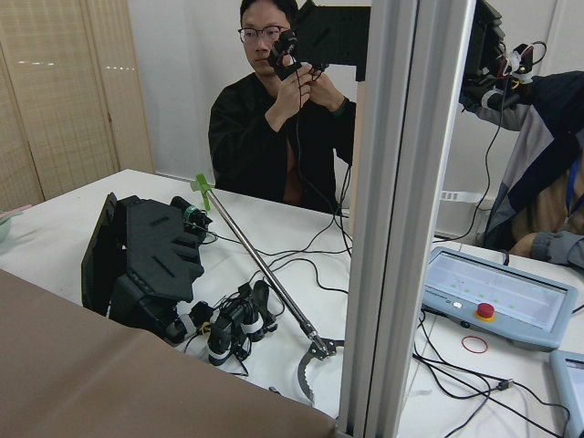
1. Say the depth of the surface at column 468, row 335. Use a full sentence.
In camera coordinates, the surface at column 468, row 335 has a depth of 78.6 cm.
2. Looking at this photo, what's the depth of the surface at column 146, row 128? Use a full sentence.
The estimated depth of the surface at column 146, row 128 from the camera is 246.3 cm.
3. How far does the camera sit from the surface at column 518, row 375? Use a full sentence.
The depth of the surface at column 518, row 375 is 69.9 cm.
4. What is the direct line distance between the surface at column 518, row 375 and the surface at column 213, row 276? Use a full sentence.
A string stretched from the surface at column 518, row 375 to the surface at column 213, row 276 would measure 62.4 cm.
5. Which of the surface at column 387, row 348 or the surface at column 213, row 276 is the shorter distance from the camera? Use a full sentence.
In this photo, of the surface at column 387, row 348 and the surface at column 213, row 276, the one closer to the camera is the surface at column 387, row 348.
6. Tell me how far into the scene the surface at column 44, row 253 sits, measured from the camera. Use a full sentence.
Judging by eye, the surface at column 44, row 253 is 103.8 cm from the camera.
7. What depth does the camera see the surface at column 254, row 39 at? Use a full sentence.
The camera sees the surface at column 254, row 39 at a depth of 123.6 cm.
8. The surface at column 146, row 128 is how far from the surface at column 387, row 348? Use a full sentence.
A straight line from the surface at column 387, row 348 to the surface at column 146, row 128 would be 236.4 cm long.
